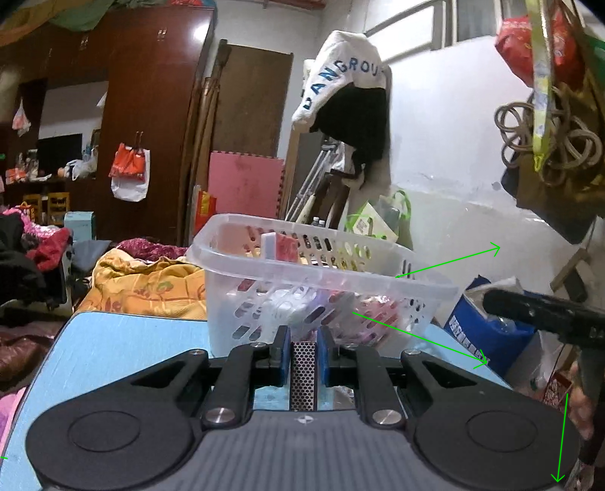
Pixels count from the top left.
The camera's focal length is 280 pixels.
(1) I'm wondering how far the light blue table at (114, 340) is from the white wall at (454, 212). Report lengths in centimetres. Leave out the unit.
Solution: 100.8
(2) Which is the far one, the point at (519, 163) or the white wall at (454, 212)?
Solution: white wall at (454, 212)
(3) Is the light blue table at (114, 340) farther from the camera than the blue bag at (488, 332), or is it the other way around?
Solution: blue bag
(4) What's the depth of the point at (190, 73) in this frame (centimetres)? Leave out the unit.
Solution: 172.2
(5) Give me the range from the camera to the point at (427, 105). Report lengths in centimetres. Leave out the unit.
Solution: 97.0
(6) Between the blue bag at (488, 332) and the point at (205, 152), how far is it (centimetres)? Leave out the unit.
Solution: 252.9
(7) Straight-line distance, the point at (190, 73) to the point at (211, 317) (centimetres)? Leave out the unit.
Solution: 232.2
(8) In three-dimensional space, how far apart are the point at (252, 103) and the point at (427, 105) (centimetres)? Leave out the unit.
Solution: 200.3
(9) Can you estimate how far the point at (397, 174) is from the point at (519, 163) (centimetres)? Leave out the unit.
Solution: 79.1
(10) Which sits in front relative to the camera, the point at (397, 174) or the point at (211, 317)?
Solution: point at (211, 317)
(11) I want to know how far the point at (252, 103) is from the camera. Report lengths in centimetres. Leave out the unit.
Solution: 240.9
